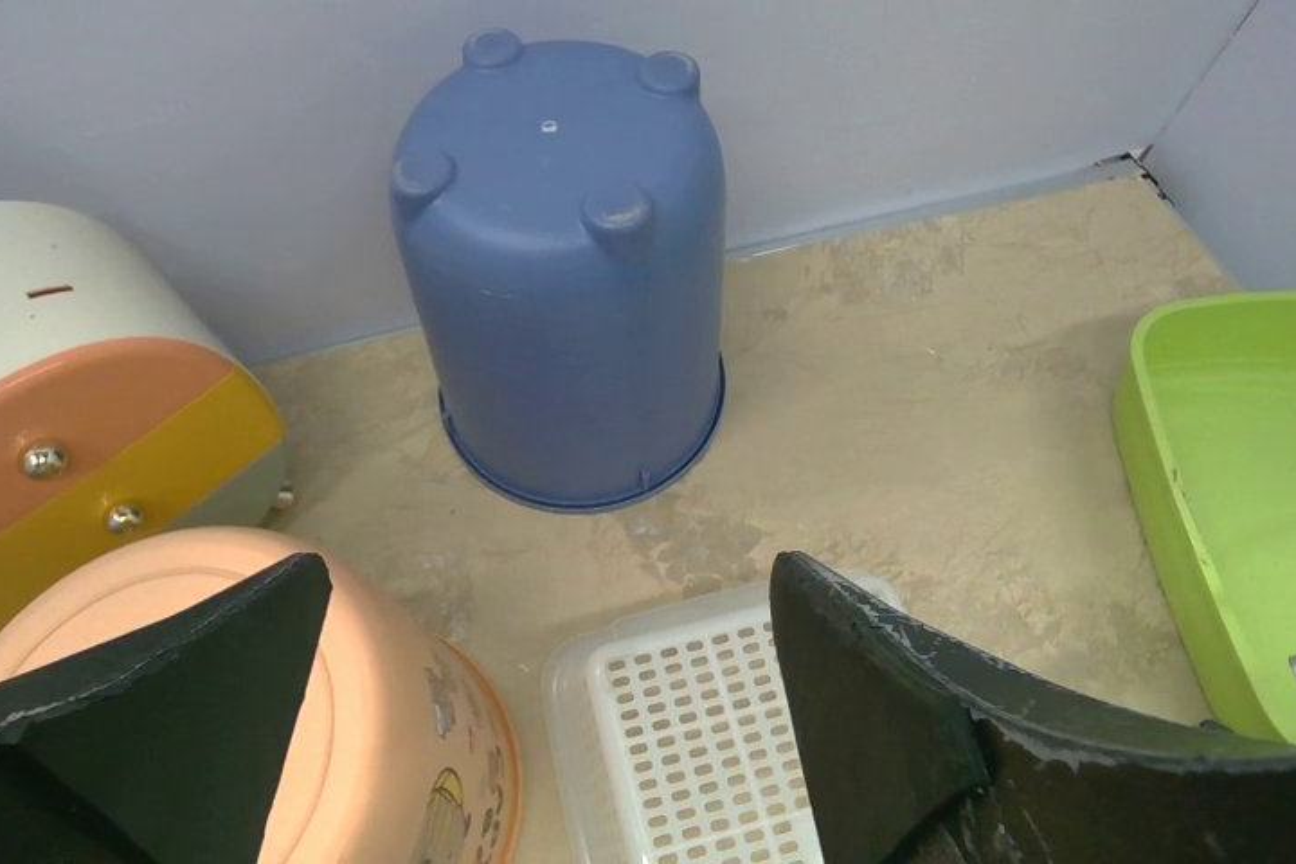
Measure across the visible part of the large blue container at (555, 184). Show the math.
Real span ~ 18.7 cm
Edge pixels: (405, 269), (720, 272)
Span in pixels = sqrt((720 - 405)**2 + (272 - 269)**2) = 315 px
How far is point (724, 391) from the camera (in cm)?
65.5
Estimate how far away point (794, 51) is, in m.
0.586
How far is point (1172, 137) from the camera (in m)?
0.766
